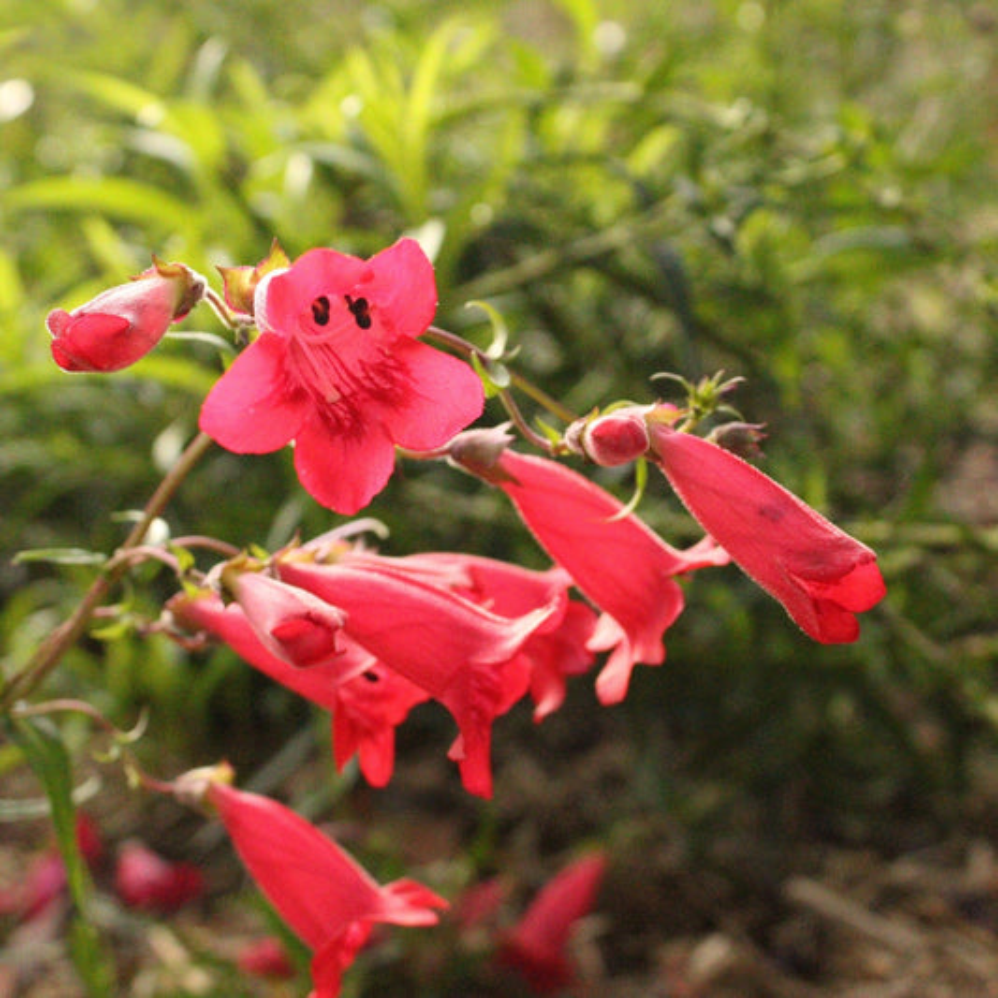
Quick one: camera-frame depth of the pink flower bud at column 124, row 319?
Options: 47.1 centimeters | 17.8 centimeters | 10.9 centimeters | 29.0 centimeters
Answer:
17.8 centimeters
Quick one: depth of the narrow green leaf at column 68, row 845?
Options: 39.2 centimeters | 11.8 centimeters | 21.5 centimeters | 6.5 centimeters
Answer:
21.5 centimeters
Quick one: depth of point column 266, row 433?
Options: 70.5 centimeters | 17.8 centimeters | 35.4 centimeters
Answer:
17.8 centimeters
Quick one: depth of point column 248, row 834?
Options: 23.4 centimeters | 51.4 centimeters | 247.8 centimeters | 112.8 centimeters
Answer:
23.4 centimeters
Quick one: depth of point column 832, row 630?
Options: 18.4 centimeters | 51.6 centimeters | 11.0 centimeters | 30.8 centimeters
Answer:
18.4 centimeters
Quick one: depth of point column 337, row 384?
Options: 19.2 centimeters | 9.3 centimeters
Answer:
19.2 centimeters
